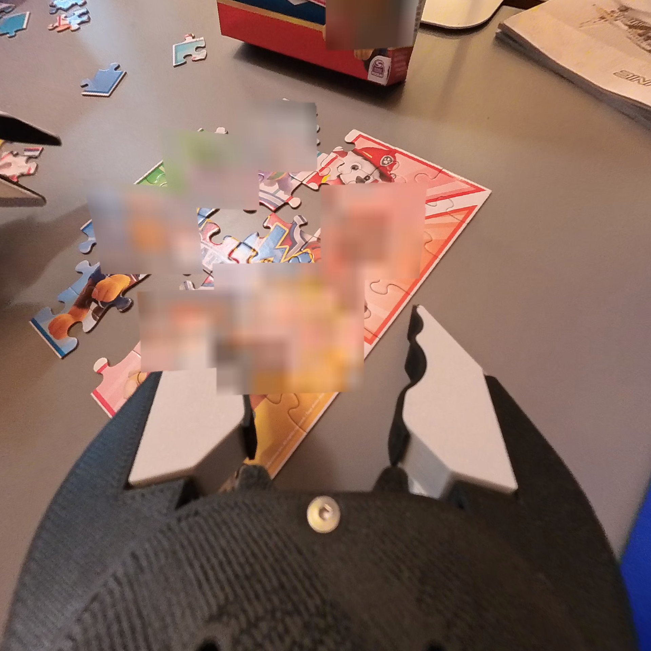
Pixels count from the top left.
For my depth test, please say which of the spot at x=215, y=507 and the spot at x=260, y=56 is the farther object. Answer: The spot at x=260, y=56 is more distant.
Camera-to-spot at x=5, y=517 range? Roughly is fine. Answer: About 14 centimeters from the camera.
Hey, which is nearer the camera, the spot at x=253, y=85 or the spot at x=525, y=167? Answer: The spot at x=525, y=167 is the nearer one.
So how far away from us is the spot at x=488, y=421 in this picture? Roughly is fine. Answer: Looks like 7 centimeters.
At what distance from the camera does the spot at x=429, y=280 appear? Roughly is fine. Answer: I'd say 17 centimeters.
